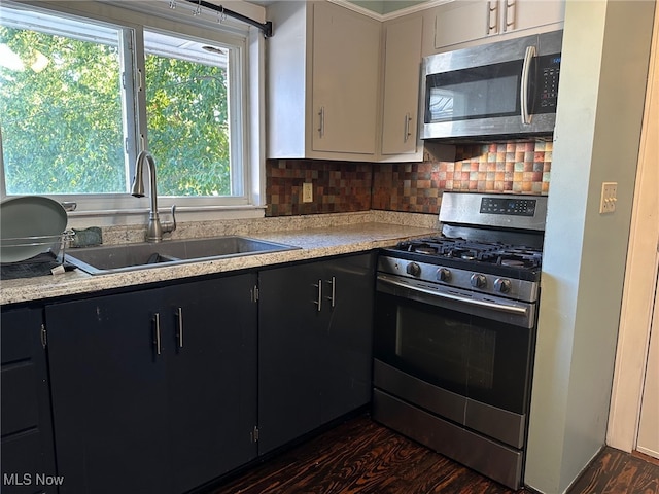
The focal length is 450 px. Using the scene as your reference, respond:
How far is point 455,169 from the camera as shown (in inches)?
99.5

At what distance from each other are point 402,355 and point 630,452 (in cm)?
113

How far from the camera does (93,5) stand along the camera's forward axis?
185 cm

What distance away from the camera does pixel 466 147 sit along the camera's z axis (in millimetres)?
2482

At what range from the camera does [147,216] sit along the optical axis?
203 centimetres

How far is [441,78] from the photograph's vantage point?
87.6 inches

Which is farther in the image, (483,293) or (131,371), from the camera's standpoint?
(483,293)

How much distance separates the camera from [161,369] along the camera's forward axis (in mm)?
1487

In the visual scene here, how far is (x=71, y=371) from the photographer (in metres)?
1.29

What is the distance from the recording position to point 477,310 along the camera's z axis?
1812 mm

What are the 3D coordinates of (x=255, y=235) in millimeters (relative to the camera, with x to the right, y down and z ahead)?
(-379, -61, 2330)

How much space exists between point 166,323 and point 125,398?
0.84 feet

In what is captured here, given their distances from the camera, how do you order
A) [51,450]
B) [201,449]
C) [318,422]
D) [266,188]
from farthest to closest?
[266,188] → [318,422] → [201,449] → [51,450]

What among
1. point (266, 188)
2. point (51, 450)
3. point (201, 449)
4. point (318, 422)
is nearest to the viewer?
point (51, 450)

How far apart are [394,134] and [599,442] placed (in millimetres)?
1795

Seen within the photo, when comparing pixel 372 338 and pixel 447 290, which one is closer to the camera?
pixel 447 290

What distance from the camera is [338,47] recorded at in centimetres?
229

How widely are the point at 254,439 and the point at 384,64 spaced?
200 centimetres

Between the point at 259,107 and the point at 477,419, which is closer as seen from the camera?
the point at 477,419

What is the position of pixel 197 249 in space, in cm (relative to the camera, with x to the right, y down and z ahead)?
(-62, 1, 212)

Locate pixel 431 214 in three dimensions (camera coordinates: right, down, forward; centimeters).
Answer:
(60, -19, 265)

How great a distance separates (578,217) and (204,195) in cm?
169

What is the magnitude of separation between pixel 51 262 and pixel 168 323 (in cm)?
39
